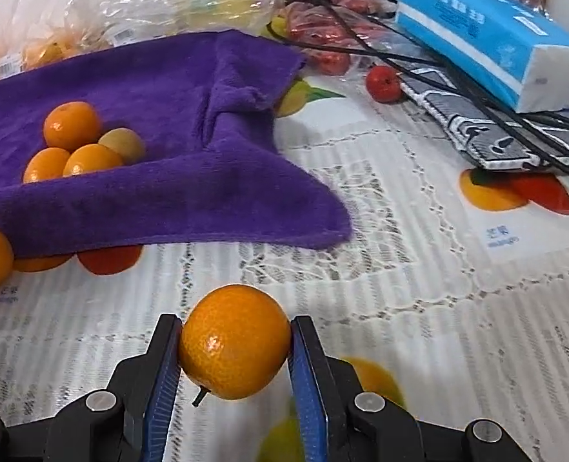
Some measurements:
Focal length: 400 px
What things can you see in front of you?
I can see several small round fruits, a folded towel, a patterned tablecloth, plastic bags, black cables and a box.

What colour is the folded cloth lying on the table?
Purple

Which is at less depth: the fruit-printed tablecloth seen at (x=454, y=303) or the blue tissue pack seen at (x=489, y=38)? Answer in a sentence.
Between the fruit-printed tablecloth seen at (x=454, y=303) and the blue tissue pack seen at (x=489, y=38), the one closer to the camera is the fruit-printed tablecloth.

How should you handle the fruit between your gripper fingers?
Hold it gently but securely so it doesn't get squashed or slip out.

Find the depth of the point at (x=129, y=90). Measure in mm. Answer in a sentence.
The distance from the camera to the point at (x=129, y=90) is 307 millimetres.

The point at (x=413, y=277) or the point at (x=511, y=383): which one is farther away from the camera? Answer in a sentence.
Between the point at (x=413, y=277) and the point at (x=511, y=383), the greater distance from the camera belongs to the point at (x=413, y=277).

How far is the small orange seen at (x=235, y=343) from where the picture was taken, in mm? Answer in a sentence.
Relative to the camera, the small orange seen at (x=235, y=343) sits at a depth of 100 millimetres.

